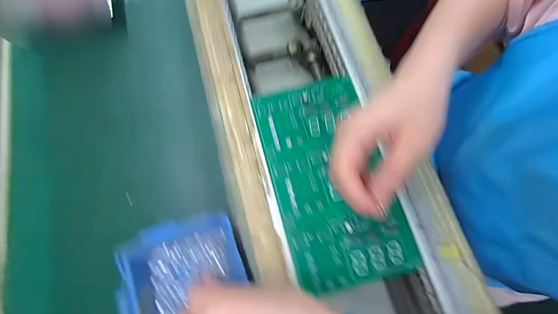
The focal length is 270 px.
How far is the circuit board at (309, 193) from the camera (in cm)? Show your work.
Edges: (307, 84), (361, 283)
True size ≈ 22.9 cm
Size in pixels = √((361 - 307)² + (283 - 84)²) = 206 px
Depth = focal length × true size / size in pixels = 270 × 22.9 / 206 = 30.0 cm
